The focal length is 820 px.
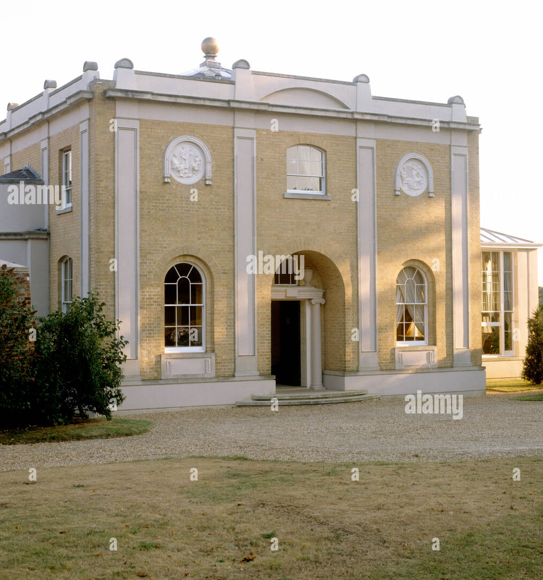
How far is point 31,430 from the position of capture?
16.5m

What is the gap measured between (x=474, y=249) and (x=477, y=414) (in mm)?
7068

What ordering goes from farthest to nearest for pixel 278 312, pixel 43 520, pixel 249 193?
pixel 278 312 > pixel 249 193 > pixel 43 520

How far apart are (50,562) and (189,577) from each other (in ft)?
4.27

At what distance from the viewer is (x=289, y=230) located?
2241 cm

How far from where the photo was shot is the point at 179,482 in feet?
35.1

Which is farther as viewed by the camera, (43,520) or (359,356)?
(359,356)

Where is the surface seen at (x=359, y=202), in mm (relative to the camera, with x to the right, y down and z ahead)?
(2500, -2501, 23288)

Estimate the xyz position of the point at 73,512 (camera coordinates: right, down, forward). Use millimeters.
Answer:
(-2141, 2414, 8883)

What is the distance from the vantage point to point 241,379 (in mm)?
21502

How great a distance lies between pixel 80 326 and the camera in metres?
17.5

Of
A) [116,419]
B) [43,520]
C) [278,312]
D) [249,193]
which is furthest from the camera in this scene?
[278,312]

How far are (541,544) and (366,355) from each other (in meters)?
15.6

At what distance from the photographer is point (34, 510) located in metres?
8.95

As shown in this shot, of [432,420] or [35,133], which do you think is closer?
[432,420]

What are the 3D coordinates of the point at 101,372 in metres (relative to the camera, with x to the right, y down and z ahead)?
(-3.65, 1.77, 17.59)

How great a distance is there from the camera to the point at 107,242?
2017 centimetres

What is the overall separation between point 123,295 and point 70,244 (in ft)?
8.13

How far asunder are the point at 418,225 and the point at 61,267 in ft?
34.0

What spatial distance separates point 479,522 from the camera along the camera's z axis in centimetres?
838

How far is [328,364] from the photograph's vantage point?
23.9m

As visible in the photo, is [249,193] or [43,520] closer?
[43,520]

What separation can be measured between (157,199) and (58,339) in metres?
4.99
